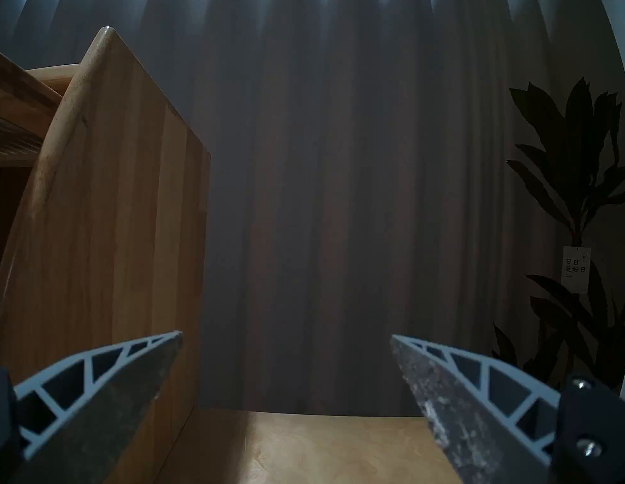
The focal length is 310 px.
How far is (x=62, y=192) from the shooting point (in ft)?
0.462

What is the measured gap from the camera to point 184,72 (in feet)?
3.249

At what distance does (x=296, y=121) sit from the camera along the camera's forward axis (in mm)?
1004

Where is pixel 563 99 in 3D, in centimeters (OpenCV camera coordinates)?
(102.5, -58.1, 111.7)

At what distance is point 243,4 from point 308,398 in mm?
1396

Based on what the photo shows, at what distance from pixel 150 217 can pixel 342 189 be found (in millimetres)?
806

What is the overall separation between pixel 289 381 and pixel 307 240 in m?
0.459

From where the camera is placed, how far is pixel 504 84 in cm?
108.1

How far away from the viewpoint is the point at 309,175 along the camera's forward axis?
3.275ft

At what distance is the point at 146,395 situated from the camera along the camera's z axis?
3.18 inches

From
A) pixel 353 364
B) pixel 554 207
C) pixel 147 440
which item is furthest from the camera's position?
pixel 353 364

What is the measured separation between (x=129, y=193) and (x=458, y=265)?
1.036m

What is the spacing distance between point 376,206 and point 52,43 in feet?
4.382

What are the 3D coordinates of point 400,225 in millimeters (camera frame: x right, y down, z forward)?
(286, -53, 1015)

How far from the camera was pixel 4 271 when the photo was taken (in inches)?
4.40

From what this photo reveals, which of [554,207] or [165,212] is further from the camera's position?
[554,207]

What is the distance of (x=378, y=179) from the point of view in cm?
101.5

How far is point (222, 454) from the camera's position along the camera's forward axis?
336mm

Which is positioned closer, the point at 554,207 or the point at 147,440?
the point at 147,440

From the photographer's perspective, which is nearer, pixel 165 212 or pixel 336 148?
pixel 165 212

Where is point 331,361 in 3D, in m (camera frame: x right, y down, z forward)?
(0.064, 0.386, 0.980)

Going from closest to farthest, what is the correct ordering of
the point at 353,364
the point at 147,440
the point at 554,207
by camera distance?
the point at 147,440, the point at 554,207, the point at 353,364

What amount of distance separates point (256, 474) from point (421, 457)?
208 mm
